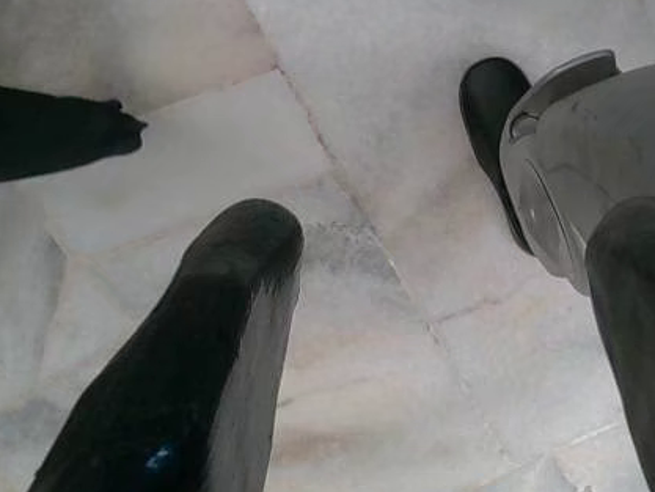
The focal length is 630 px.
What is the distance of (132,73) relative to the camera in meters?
0.606

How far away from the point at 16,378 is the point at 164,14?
0.424 m

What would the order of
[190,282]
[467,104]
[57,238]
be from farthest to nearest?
1. [57,238]
2. [467,104]
3. [190,282]

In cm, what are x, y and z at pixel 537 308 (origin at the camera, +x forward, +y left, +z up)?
(60.8, -20.6, -6.2)

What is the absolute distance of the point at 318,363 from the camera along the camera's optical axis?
2.176 feet

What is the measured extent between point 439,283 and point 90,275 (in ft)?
1.160

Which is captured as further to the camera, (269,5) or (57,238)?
(57,238)

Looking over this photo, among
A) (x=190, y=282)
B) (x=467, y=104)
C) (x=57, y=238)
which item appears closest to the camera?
(x=190, y=282)

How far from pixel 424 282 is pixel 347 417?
6.75 inches

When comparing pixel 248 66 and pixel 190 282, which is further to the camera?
pixel 248 66

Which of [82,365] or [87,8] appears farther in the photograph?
[82,365]

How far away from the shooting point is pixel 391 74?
0.565 meters

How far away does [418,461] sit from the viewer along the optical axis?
2.231ft

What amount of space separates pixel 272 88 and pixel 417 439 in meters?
0.387

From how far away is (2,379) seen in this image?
0.735 m

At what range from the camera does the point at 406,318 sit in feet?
2.081

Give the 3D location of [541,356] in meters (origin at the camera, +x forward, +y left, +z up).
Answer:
(0.622, -0.214, -0.111)

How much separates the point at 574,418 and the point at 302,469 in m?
0.293

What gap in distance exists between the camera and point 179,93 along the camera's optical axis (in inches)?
23.76

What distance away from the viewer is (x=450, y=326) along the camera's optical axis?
62.9 centimetres

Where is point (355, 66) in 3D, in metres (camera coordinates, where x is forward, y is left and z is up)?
(0.569, -0.026, 0.162)

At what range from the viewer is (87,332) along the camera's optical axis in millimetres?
696

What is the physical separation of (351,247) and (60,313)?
316 millimetres
